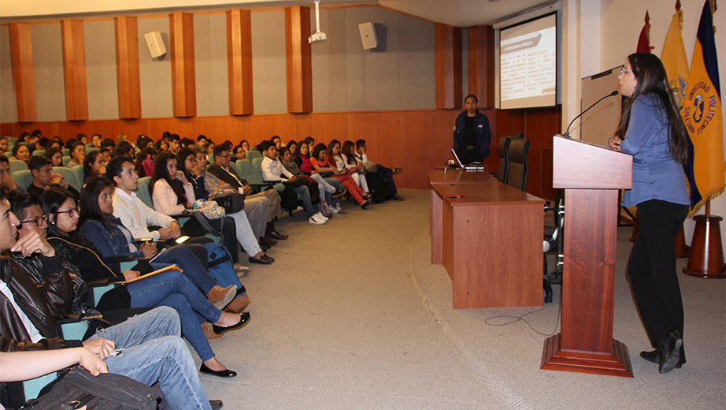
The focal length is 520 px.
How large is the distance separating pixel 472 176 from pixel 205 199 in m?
2.58

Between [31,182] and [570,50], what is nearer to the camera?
[31,182]

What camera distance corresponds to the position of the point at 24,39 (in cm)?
1212

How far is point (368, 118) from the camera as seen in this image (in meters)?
11.1

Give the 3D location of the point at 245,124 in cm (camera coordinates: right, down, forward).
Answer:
(-262, -180, 1152)

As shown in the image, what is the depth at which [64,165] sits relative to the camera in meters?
7.29

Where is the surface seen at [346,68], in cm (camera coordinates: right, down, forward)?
(-36, -291, 1109)

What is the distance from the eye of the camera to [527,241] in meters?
3.31

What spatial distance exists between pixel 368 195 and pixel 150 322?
6.53 metres

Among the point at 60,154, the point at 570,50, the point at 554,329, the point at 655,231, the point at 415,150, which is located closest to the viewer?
the point at 655,231

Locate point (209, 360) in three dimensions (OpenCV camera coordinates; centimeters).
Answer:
(-77, 78, 260)

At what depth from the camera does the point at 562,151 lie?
92.2 inches

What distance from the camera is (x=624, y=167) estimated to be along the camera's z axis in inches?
91.7

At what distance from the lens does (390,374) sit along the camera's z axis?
2.59 m

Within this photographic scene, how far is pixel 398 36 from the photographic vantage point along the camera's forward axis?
10.8 metres

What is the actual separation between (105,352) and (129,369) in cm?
13

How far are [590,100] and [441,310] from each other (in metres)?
4.55

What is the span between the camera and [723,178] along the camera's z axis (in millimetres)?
4027

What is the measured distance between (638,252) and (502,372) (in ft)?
2.92

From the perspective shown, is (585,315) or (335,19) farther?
(335,19)

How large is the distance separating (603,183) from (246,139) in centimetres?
997

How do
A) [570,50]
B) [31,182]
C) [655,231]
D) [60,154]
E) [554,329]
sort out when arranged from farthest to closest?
[570,50]
[60,154]
[31,182]
[554,329]
[655,231]

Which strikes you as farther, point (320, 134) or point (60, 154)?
point (320, 134)
